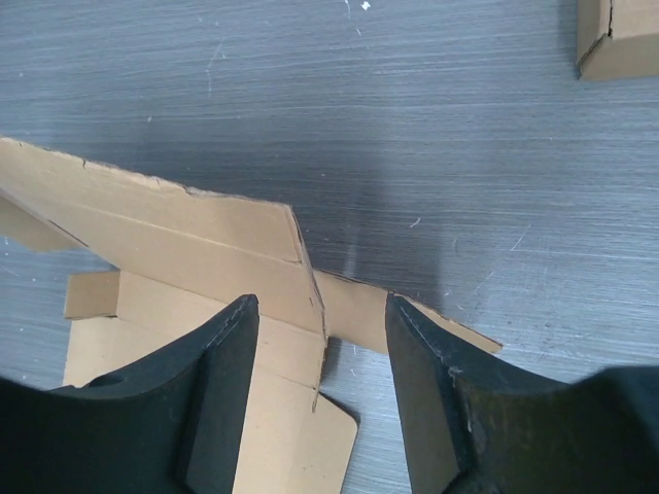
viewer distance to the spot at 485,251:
36 cm
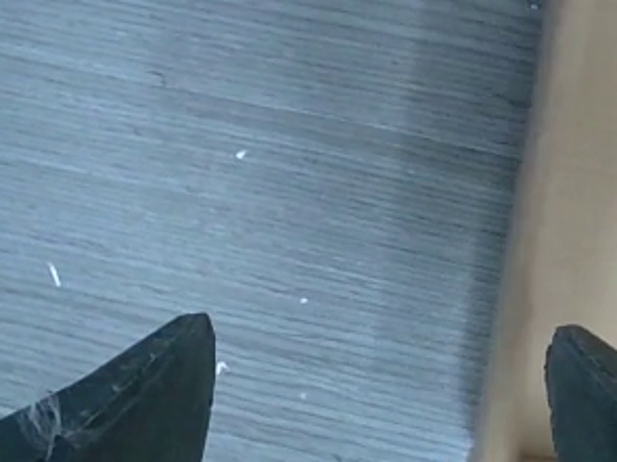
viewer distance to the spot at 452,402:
24 cm
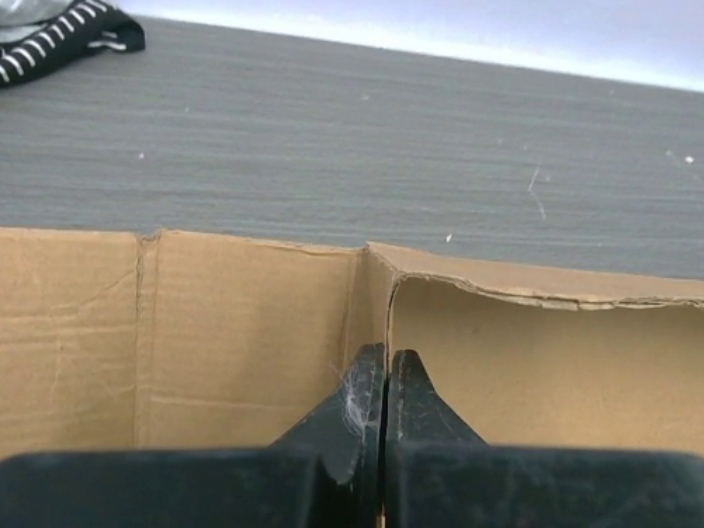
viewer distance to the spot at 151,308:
18 cm
